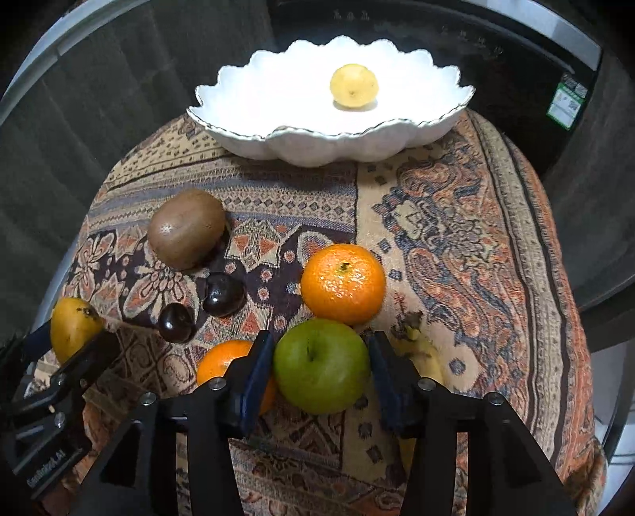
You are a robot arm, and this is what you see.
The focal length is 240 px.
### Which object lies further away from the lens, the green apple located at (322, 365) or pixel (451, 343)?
Pixel (451, 343)

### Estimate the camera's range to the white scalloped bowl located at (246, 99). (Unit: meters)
0.228 m

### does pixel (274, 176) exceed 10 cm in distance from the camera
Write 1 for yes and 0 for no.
1

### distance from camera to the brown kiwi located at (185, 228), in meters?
0.145 m

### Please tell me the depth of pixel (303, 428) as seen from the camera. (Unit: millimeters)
122 mm

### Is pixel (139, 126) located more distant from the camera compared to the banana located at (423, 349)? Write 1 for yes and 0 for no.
1

